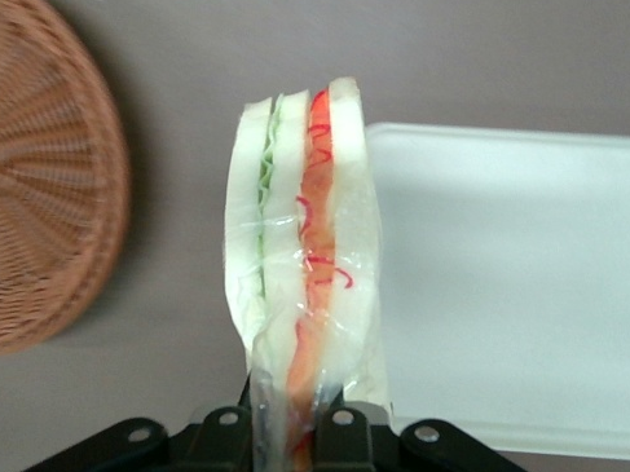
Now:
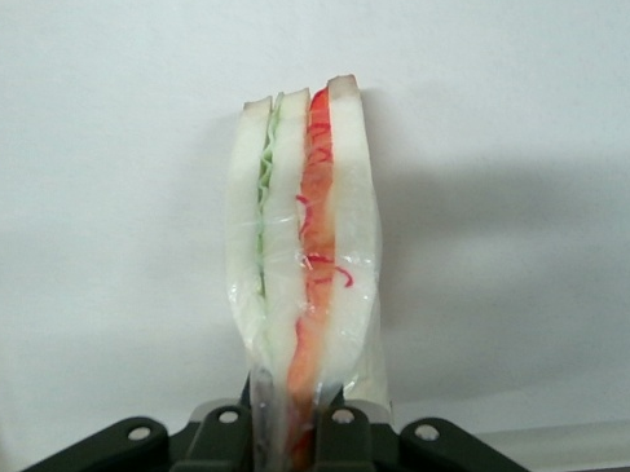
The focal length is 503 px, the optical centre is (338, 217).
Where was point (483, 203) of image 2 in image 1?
out of view
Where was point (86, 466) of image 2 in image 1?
on the gripper
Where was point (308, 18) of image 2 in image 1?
[607, 184]
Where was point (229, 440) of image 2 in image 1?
on the gripper
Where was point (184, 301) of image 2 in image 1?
[482, 324]
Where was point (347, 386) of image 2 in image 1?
moved
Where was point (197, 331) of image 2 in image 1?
[484, 343]
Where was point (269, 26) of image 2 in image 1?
[584, 184]
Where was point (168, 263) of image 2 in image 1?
[481, 301]
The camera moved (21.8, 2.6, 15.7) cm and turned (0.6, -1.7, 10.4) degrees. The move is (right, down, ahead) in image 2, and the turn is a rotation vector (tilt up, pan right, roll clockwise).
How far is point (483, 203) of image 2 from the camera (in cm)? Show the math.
Match in image 1: out of view, so can't triangulate
Depth by eye ≈ 22.7 cm
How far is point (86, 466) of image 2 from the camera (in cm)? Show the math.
Match in image 1: it moves with the camera, so can't triangulate
Depth by eye ≈ 9.8 cm
